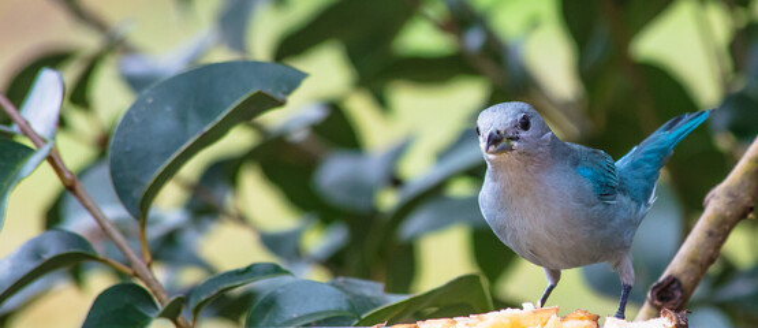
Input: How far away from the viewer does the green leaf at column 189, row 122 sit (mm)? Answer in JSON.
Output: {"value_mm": 611}
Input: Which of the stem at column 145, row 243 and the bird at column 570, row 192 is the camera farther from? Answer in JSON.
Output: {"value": "stem"}
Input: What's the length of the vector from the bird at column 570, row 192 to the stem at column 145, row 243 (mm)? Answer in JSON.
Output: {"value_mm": 206}
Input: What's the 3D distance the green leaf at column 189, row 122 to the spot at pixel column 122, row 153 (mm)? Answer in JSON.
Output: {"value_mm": 35}
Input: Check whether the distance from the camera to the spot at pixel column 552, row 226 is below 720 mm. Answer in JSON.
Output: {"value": true}
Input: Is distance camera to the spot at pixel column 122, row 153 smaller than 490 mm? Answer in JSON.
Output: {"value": false}
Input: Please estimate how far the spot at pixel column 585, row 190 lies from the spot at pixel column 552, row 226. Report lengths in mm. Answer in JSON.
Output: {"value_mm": 20}
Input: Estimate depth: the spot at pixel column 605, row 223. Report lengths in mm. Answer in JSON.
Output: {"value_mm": 511}
